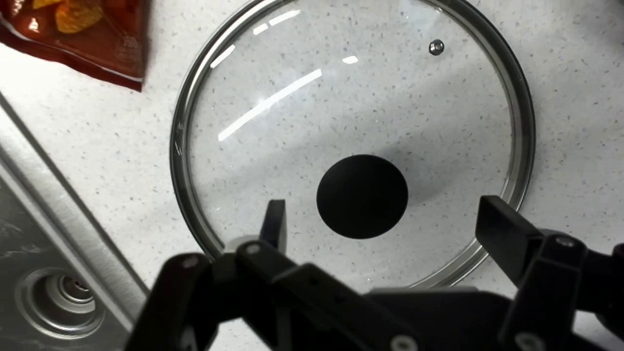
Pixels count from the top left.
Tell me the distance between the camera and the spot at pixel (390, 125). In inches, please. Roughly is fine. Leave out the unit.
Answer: 11
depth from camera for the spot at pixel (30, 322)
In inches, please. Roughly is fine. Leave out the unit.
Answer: 20
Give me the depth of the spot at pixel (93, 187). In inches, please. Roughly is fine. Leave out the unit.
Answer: 12
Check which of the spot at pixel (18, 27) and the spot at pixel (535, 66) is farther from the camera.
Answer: spot at pixel (535, 66)
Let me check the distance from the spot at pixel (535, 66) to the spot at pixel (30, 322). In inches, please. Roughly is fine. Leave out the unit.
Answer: 27
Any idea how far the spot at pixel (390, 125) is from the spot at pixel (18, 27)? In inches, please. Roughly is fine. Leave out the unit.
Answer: 10
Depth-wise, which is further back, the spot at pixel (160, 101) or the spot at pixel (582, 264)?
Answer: spot at pixel (160, 101)
